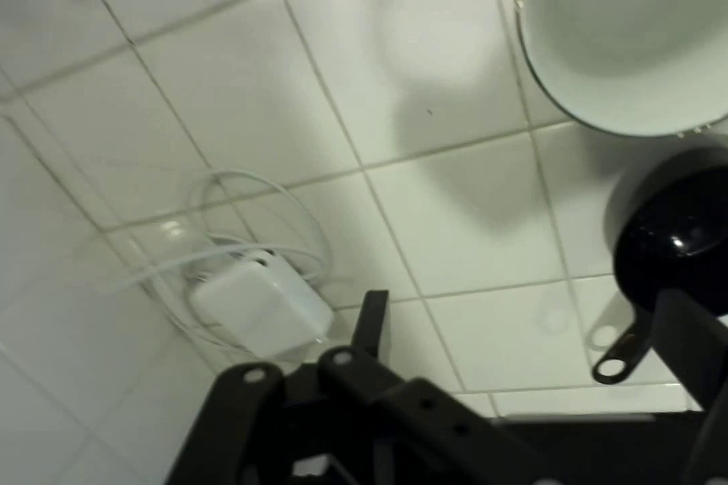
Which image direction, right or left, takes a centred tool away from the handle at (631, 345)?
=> left
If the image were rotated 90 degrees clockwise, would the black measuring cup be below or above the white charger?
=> below
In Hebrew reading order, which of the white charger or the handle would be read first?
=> the handle
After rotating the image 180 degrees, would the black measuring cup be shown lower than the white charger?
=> yes
